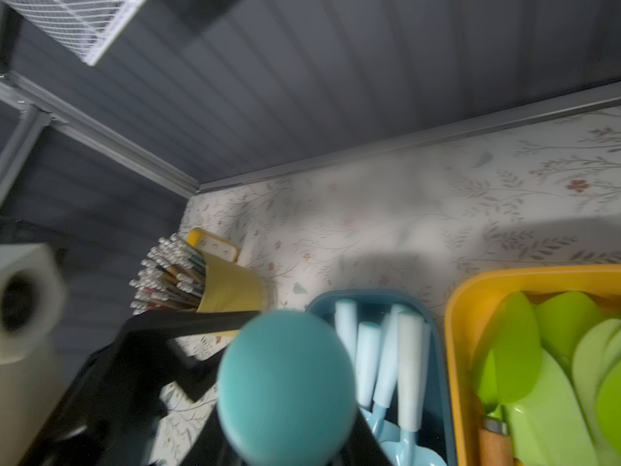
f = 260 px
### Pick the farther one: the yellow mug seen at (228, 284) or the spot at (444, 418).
the yellow mug seen at (228, 284)

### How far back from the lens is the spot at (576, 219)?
approximately 29.1 centimeters

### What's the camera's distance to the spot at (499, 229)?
approximately 32.4 centimeters

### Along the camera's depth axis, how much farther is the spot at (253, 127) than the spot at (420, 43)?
approximately 19.3 centimeters

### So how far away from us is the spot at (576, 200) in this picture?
approximately 29.6 centimeters

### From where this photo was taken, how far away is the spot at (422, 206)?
approximately 37.9 centimeters

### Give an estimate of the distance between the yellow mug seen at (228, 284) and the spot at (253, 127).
approximately 30.9 centimeters

